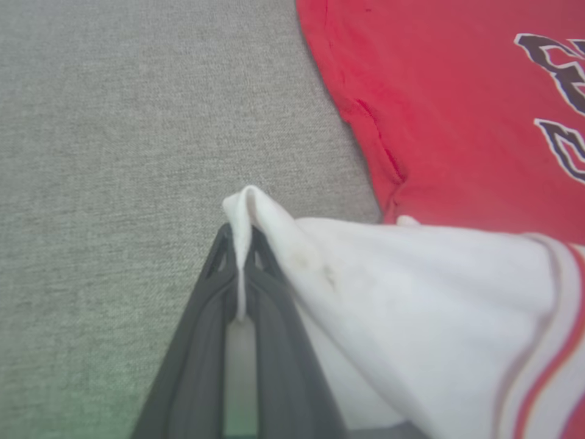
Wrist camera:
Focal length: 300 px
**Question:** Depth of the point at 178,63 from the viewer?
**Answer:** about 15.3 cm

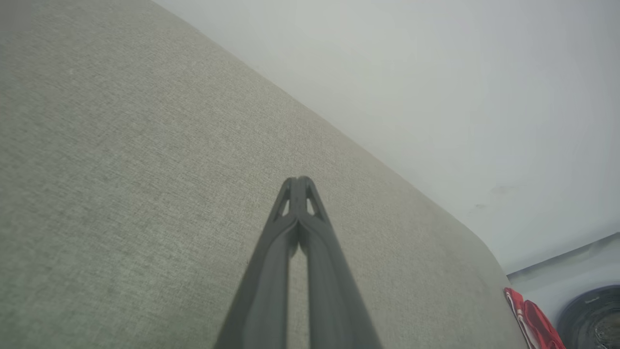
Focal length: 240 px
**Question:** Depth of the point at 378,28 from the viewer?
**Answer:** about 51.9 cm

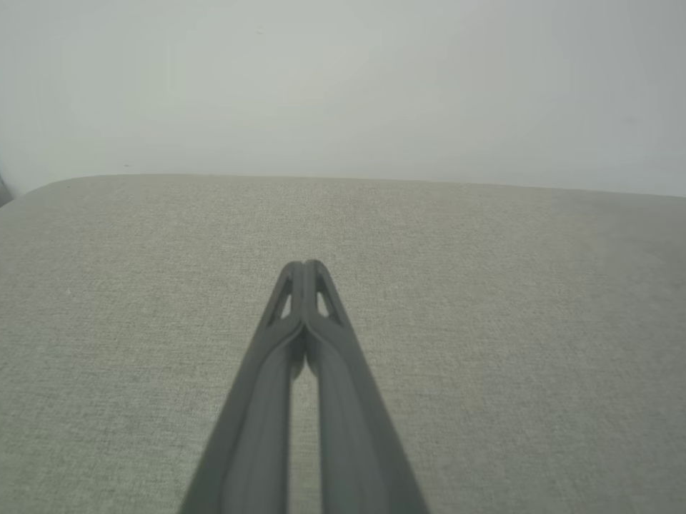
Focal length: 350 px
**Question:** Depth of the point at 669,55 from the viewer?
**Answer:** about 56.0 cm

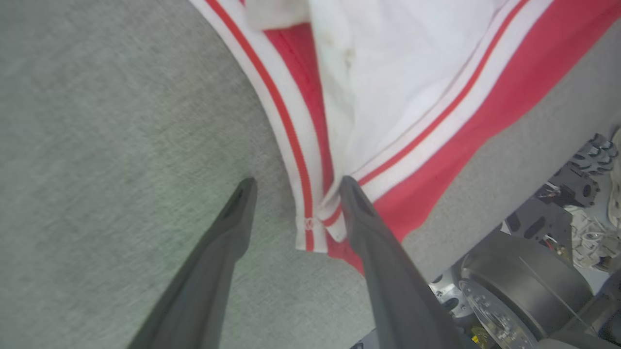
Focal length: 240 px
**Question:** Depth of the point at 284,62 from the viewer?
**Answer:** about 10.1 cm

